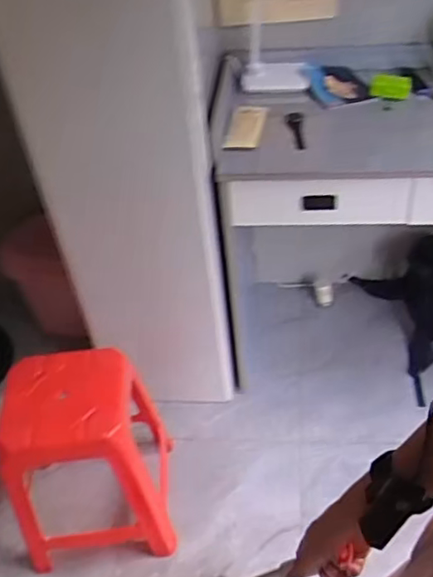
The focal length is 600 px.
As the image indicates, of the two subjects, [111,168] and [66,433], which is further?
[111,168]

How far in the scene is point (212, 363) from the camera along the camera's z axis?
1.838 meters

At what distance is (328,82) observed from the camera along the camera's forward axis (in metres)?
1.464

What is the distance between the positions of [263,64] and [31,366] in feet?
2.983

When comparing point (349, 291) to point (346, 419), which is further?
point (349, 291)

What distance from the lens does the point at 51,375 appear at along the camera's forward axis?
1.285 metres

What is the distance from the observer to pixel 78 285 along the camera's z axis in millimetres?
1828

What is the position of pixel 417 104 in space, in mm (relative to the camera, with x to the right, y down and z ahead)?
(458, -418, 1381)

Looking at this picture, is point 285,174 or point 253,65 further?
point 253,65

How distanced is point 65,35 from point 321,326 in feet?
3.491

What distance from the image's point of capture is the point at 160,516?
1.447 meters

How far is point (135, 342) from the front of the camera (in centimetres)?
185.5

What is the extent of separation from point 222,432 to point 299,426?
0.213 m

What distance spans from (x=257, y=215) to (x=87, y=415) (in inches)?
21.68

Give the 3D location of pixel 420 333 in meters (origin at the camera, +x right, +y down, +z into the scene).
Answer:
(0.599, 0.133, 1.737)

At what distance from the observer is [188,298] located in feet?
6.192

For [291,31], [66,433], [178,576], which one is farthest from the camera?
[291,31]

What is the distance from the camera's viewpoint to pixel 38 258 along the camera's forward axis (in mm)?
1755

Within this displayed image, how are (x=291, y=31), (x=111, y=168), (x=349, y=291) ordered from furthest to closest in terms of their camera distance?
(x=349, y=291)
(x=111, y=168)
(x=291, y=31)

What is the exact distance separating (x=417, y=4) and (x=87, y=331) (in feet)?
4.249

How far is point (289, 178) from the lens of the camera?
123.9 centimetres

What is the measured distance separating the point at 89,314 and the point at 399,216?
100.1 centimetres

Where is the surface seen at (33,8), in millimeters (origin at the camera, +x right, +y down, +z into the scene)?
(-384, -588, 1340)
